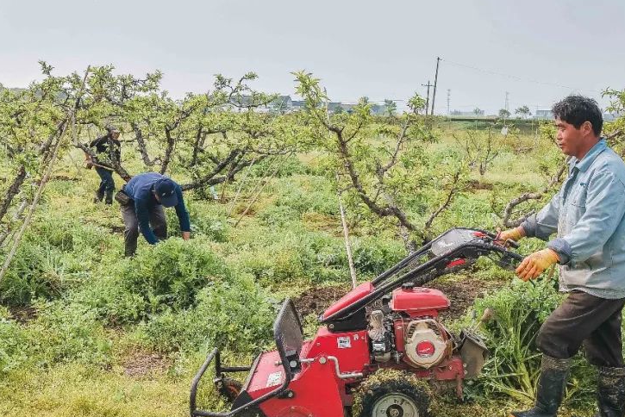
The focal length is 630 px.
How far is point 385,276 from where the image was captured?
173 inches

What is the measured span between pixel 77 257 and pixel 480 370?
5.97 meters

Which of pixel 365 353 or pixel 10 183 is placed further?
pixel 10 183

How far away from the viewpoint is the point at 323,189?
15.3 metres

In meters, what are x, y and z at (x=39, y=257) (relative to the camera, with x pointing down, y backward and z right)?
(0.60, -7.83, -3.35)

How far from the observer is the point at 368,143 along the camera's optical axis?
303 inches

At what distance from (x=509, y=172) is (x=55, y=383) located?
19.7 m

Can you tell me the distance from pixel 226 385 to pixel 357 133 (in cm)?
349

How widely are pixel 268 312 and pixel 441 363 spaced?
235 cm

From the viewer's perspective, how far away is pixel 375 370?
4148 mm

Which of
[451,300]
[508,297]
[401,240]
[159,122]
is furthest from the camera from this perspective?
[159,122]

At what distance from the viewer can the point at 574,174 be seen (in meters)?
4.08

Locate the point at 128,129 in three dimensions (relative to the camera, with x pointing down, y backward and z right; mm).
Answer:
(-2457, -20084, -5738)

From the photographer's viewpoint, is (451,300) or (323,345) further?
(451,300)

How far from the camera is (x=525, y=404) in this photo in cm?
474

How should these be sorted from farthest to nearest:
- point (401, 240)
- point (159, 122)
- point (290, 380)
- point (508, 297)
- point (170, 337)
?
1. point (159, 122)
2. point (401, 240)
3. point (170, 337)
4. point (508, 297)
5. point (290, 380)

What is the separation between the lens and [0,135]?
10.4m

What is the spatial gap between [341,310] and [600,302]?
5.37ft

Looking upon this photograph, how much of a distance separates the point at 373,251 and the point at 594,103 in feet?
16.8

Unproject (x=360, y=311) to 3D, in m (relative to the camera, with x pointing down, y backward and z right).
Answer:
(0.67, -4.11, 0.32)

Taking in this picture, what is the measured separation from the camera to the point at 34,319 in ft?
22.1

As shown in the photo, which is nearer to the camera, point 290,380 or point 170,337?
point 290,380

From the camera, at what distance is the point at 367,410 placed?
4119 millimetres
